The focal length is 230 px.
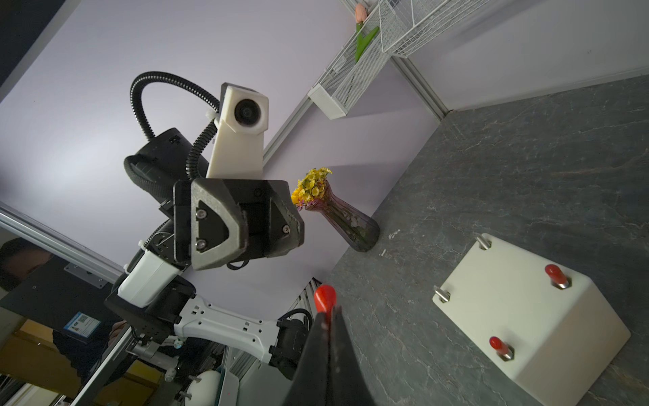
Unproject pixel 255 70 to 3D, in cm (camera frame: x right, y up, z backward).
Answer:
(-20.4, 34.0, -65.5)

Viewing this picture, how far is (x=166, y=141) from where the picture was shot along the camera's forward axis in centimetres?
23.1

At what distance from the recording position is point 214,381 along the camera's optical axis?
2.358 ft

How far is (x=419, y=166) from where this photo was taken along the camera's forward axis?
2.315 ft

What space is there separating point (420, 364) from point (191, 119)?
0.749 meters

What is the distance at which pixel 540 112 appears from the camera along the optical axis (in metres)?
0.472

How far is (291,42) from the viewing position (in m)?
0.665

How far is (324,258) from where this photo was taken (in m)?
0.801

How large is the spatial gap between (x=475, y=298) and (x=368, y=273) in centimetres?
35.8

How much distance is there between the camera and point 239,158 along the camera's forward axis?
0.175 meters

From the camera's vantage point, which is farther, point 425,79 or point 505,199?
point 425,79

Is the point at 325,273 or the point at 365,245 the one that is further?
the point at 325,273

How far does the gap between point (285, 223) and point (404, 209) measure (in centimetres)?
52.9

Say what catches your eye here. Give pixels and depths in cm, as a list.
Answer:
- blue card (80,325): 67.6 cm

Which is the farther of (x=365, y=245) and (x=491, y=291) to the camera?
(x=365, y=245)

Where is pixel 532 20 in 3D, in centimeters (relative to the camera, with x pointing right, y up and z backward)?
(40.0, 32.0, -44.0)

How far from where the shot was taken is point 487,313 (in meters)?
0.239

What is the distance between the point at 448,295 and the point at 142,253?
45.7cm
